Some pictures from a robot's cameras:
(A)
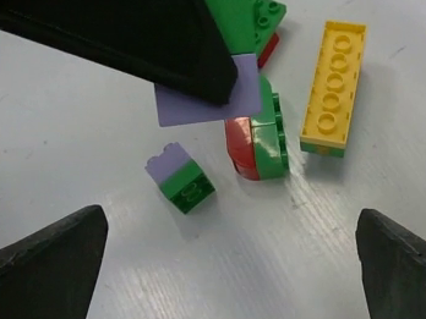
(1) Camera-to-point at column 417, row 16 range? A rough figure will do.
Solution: 39 cm
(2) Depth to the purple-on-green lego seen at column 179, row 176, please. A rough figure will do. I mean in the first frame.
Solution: 34 cm
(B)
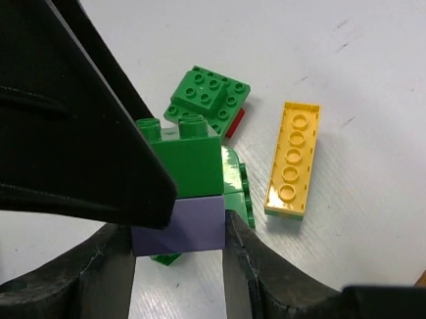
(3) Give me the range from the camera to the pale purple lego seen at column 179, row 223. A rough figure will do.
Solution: 13 cm
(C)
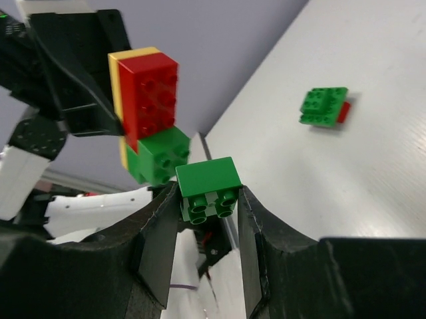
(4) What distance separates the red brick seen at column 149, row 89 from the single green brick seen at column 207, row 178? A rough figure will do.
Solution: 6 cm
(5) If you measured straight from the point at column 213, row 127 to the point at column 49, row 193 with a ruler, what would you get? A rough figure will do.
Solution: 46 cm
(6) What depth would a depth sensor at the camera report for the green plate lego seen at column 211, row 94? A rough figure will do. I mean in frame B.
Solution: 36 cm
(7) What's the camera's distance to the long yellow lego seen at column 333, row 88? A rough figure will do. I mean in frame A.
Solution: 33 cm
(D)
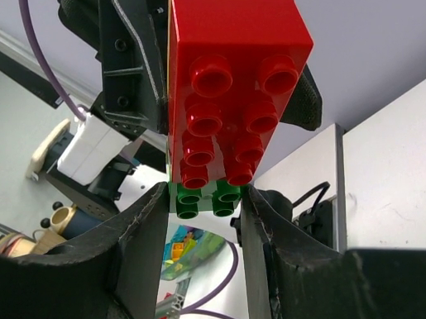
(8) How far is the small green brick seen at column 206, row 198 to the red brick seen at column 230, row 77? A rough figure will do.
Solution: 7 cm
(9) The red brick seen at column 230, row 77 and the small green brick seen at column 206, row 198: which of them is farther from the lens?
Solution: the small green brick
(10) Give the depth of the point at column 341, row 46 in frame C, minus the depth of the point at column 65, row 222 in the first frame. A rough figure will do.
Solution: 33 cm
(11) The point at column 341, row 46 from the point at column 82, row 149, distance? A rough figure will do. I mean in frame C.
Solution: 67 cm
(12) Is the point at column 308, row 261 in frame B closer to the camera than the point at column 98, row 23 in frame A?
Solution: no
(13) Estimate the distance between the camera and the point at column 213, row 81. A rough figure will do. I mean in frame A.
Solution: 14 cm
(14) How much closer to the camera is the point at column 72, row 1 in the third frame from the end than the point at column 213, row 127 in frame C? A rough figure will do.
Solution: 65 cm
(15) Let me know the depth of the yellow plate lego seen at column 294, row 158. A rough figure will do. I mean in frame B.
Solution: 32 cm
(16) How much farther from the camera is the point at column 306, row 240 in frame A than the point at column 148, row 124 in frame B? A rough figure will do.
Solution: 22 cm
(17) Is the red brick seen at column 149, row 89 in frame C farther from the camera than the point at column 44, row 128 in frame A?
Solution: no
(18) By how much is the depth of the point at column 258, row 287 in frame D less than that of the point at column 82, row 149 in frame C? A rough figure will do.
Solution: 63 cm
